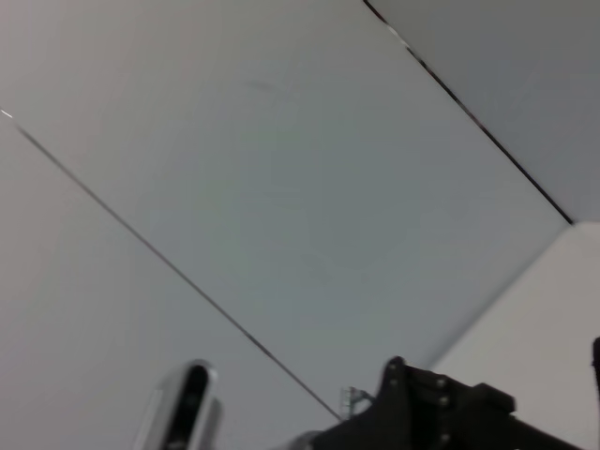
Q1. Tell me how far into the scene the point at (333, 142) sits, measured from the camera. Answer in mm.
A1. 695mm

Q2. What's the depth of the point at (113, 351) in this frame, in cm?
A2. 68.3cm

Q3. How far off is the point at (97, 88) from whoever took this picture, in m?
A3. 0.654m

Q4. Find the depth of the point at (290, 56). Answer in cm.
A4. 67.9cm

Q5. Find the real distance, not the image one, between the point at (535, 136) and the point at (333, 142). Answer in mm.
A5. 235mm

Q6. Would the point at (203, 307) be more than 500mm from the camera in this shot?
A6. Yes

